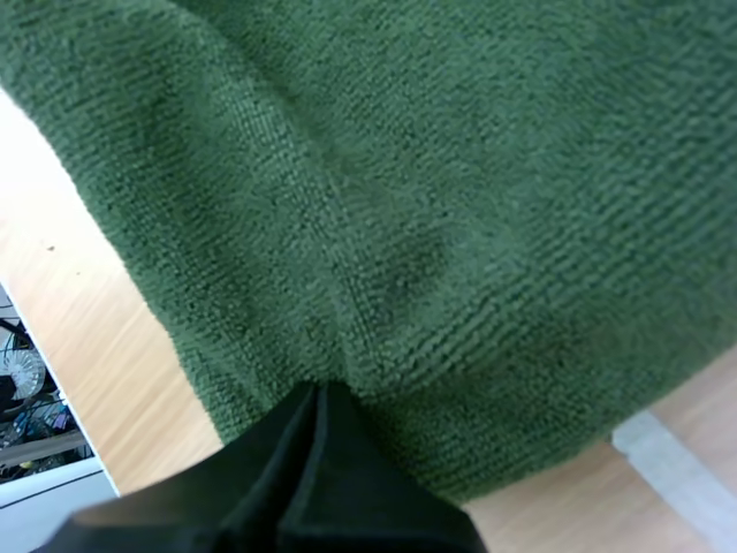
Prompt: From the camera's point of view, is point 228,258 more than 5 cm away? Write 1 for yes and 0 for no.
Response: 1

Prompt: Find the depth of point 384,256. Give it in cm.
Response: 10.0 cm or so.

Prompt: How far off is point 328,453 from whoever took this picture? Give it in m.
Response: 0.073 m, roughly.

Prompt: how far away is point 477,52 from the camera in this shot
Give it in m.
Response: It's 0.098 m away.

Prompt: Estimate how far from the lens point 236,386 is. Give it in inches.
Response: Roughly 4.6 in from the viewpoint.

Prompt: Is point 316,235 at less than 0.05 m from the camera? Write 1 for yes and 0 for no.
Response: 0

